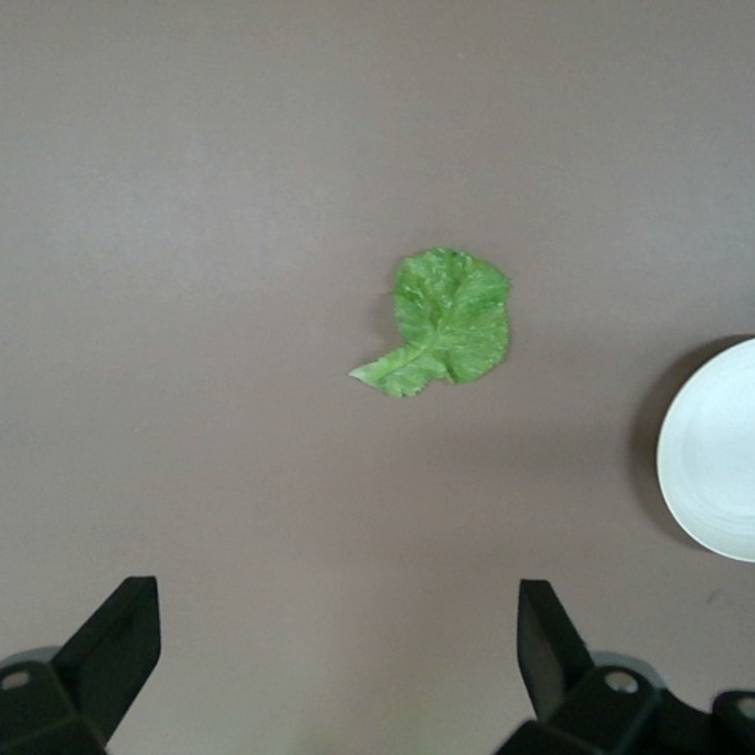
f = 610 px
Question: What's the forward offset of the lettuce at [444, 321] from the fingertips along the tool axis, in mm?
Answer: 423

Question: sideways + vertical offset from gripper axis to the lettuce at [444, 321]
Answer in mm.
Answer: 74 to the right, 85 up

